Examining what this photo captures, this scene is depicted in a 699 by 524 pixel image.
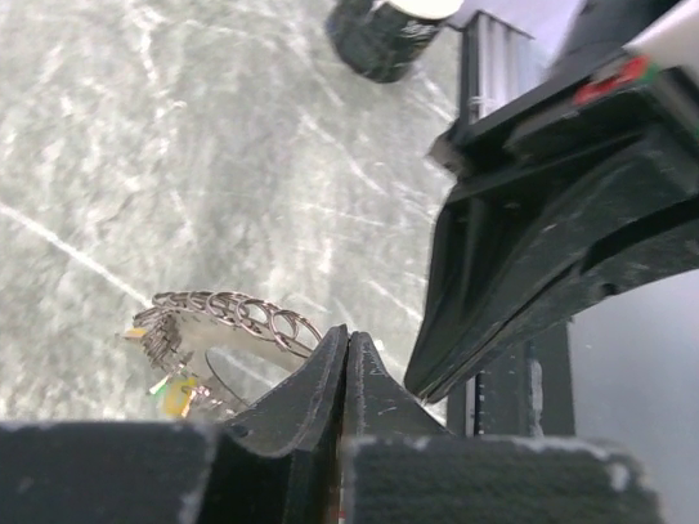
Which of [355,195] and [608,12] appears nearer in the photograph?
[608,12]

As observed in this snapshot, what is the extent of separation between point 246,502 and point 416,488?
24mm

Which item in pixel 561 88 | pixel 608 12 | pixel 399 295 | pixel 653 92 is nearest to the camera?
pixel 653 92

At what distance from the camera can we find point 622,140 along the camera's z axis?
131mm

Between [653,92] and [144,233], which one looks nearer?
[653,92]

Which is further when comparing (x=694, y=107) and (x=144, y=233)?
(x=144, y=233)

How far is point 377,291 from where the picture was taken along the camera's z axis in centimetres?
45.0

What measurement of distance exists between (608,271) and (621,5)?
0.10 m

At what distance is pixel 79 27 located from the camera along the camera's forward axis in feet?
1.38

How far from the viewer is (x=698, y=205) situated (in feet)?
0.44

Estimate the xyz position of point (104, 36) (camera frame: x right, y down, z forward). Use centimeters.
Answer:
(-20.1, -18.5, 42.8)

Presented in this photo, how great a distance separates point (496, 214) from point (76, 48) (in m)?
0.39

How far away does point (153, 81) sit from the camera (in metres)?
0.43

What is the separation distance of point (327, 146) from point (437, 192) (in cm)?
12.4

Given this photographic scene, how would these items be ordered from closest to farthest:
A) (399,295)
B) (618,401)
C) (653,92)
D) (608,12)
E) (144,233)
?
(653,92), (608,12), (144,233), (399,295), (618,401)

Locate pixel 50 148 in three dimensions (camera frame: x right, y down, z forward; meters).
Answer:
(-0.217, -0.082, 0.377)

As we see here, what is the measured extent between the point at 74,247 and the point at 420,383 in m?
0.28

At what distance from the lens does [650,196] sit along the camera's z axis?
5.16 inches

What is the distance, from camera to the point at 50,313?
338mm

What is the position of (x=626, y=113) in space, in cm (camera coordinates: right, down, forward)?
(7.3, -3.9, 13.0)

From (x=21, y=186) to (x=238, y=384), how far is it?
0.20 metres

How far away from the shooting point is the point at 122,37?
17.12 inches

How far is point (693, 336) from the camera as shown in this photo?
2.057ft
